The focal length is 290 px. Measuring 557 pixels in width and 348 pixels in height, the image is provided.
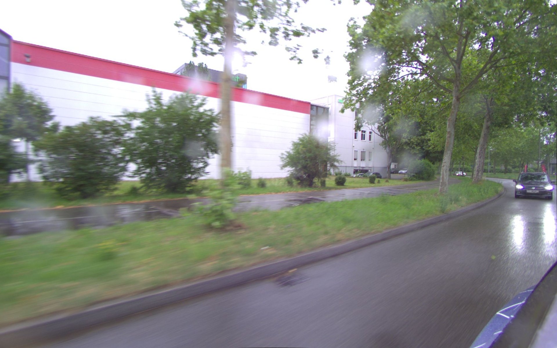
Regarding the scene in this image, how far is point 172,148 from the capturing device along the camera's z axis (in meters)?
12.1

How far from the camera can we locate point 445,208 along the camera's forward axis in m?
10.1

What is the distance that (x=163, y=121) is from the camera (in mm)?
11913

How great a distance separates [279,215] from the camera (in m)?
8.13

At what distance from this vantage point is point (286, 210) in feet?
30.7

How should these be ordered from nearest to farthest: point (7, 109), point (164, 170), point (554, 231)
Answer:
point (554, 231) < point (164, 170) < point (7, 109)

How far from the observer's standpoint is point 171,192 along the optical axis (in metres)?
12.8

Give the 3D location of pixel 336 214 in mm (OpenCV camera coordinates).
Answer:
(1790, 1219, 8297)

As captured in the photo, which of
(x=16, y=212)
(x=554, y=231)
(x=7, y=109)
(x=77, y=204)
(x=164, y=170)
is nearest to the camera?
(x=554, y=231)

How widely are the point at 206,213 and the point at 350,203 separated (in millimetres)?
6954

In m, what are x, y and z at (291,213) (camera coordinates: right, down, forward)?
(0.50, 1.27, 8.87)

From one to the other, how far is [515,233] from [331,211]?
4699 millimetres

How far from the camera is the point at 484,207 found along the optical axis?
12.6 m

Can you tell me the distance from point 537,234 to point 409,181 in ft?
84.6

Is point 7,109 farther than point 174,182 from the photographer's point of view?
Yes

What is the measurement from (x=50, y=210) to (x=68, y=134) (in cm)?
270

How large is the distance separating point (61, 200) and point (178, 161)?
14.0 feet

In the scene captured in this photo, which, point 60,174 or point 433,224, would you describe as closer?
point 433,224

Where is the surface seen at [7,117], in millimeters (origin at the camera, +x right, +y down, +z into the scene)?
(-13088, -2491, 14113)

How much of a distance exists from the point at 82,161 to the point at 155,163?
110 inches

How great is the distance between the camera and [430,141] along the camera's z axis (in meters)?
50.9

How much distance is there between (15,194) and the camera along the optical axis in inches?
363

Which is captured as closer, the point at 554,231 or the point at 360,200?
the point at 554,231
